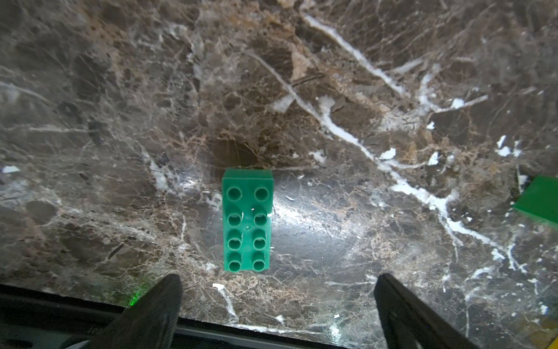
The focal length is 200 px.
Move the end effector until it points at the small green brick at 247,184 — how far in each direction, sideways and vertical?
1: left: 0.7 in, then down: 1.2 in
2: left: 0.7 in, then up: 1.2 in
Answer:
2
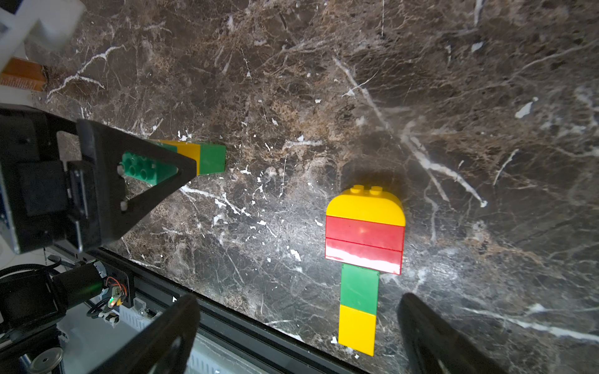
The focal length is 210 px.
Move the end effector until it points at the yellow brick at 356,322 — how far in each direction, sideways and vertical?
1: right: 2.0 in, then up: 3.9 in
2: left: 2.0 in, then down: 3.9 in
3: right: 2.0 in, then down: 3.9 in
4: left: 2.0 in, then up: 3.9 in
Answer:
3
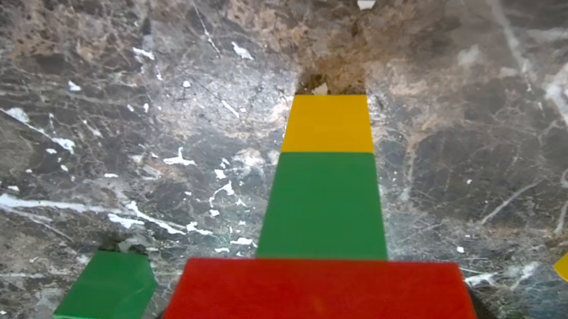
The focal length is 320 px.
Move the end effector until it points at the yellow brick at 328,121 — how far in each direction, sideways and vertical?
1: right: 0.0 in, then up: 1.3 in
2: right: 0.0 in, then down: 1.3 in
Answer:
1
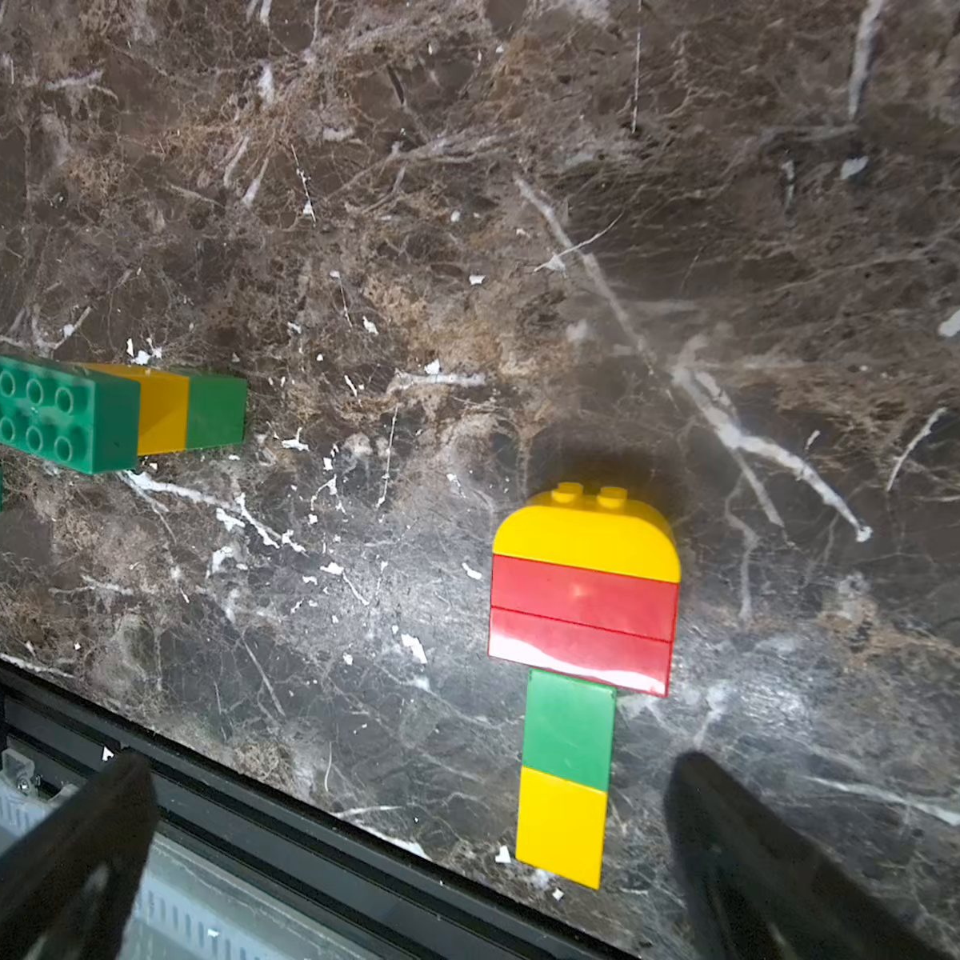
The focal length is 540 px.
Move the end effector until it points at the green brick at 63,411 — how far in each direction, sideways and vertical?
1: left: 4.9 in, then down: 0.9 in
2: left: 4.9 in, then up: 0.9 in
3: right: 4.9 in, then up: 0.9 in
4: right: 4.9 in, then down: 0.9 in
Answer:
2
